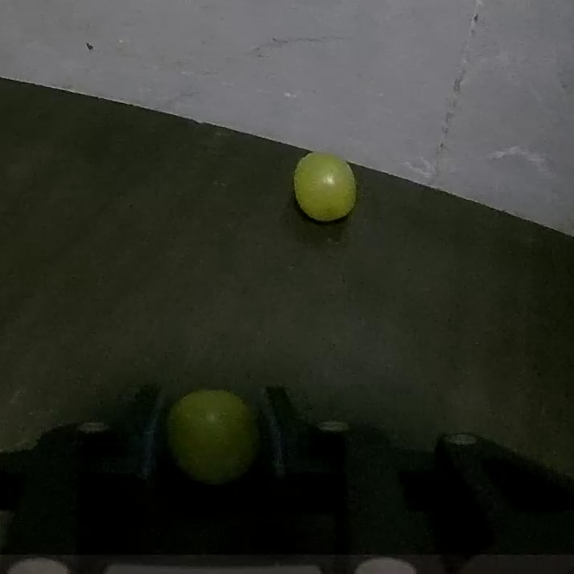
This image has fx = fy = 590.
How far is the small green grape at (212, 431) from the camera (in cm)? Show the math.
Actual span ≈ 2.5 cm
Opposite edges: (212, 389), (212, 485)
Span in the image = 485 - 389 = 96 px
Distance from the camera = focal length * actual span / span in the image = 590 * 2.5 / 96 = 15.4 cm
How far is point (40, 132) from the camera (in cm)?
26.7
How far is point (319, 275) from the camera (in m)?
0.21
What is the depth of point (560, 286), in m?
0.20
